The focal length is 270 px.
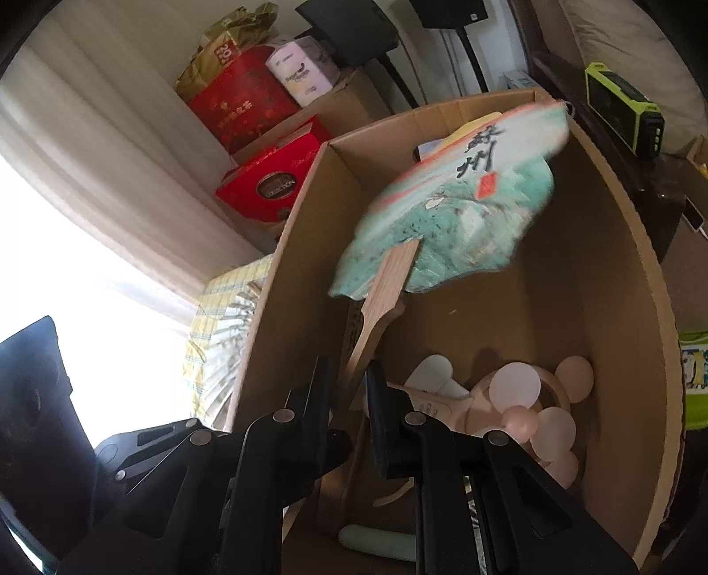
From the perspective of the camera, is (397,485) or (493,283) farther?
(493,283)

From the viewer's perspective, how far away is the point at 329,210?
25.4 centimetres

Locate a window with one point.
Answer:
(53, 247)

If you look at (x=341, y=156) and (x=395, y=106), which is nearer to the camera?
(x=341, y=156)

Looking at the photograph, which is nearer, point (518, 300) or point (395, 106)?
point (518, 300)

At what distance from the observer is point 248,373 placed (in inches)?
6.47

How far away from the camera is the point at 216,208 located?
1.971 feet

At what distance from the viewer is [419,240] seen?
0.417 ft

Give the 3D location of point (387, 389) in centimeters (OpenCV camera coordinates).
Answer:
(1.5, 3.6, 9.8)

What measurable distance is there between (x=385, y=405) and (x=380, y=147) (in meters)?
0.257

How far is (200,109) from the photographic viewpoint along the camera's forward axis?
50.4 centimetres

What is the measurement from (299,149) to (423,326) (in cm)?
46.5

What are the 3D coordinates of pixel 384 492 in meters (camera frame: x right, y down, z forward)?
(0.030, 0.159, 0.175)

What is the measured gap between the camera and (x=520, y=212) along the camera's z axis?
89 mm

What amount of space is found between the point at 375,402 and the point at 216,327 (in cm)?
39.9

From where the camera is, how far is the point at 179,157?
0.517 meters

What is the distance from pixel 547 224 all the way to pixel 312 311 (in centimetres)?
23.5

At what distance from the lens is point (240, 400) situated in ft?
0.512
